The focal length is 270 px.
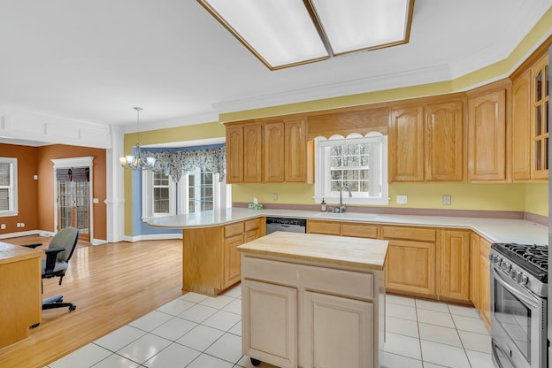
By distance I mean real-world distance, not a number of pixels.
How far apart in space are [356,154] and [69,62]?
3672 mm

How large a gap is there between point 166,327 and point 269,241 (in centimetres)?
140

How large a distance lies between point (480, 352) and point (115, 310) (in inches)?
134

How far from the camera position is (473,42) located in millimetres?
2591

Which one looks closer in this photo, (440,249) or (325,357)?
(325,357)

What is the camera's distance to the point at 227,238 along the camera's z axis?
3.30 meters

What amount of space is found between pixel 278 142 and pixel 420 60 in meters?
2.04

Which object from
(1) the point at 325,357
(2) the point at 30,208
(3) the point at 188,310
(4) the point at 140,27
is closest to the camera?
(1) the point at 325,357

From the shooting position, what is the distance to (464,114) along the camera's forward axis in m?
3.08

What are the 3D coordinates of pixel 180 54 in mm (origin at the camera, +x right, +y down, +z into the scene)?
(-961, -1297, 2753)

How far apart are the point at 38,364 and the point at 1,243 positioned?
1400 mm

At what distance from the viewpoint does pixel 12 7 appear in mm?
2008

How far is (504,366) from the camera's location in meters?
1.75

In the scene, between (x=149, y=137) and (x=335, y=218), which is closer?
(x=335, y=218)

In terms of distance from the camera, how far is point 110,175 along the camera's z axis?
6.03 m

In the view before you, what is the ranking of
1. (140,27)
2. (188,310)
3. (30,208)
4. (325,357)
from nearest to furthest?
(325,357) < (140,27) < (188,310) < (30,208)

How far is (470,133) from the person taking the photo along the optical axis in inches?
118

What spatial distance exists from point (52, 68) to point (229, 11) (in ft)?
8.29

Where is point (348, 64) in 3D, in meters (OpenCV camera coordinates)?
(0.79, -1.32, 3.02)

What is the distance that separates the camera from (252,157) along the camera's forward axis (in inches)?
169

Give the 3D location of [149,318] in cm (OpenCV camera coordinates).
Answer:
(-125, 134, 272)

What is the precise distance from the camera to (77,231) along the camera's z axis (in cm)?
317

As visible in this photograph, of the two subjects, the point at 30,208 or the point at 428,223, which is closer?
the point at 428,223
